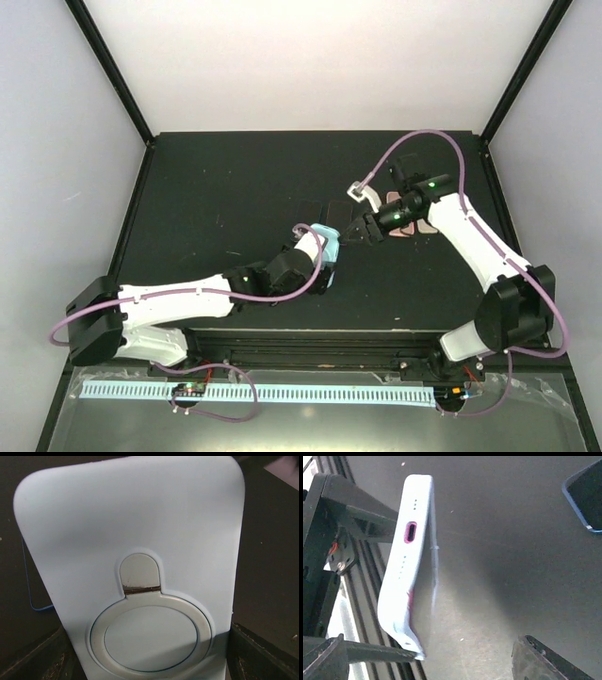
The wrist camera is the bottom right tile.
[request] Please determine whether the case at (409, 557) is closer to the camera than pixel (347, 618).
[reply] Yes
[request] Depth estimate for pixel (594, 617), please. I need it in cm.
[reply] Roughly 26.0 cm.
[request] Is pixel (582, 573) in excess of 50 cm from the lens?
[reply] No
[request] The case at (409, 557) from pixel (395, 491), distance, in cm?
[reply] Estimated: 38.1 cm.
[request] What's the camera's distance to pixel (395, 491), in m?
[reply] The depth is 0.452 m.
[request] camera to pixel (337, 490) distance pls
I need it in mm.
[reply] Somewhere near 163 mm.
